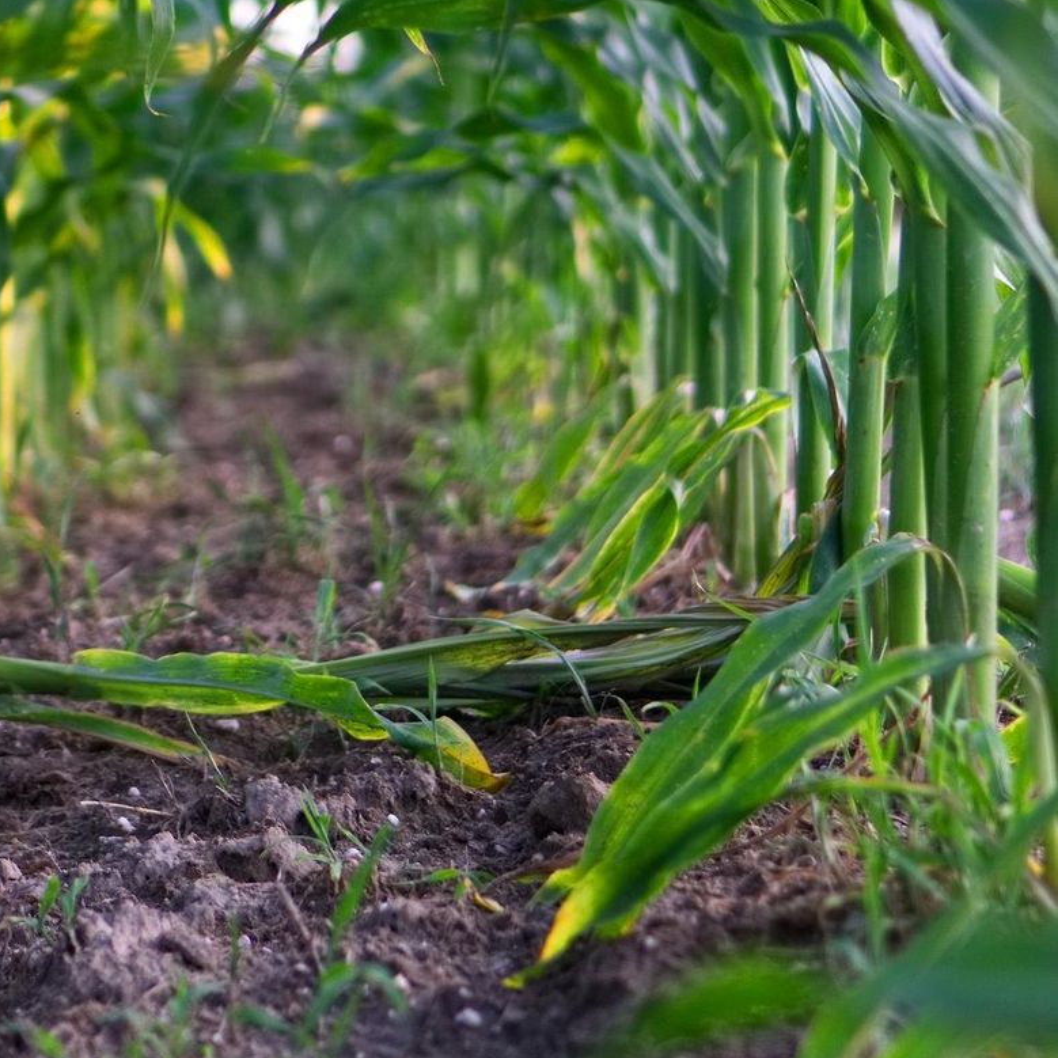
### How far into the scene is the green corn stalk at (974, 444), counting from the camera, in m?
1.008 metres

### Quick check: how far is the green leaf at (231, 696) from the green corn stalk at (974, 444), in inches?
17.5 inches

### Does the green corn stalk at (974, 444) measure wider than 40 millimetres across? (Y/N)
N

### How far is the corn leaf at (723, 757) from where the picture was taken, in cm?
100.9 centimetres

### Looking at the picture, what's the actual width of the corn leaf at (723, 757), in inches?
2.2 inches

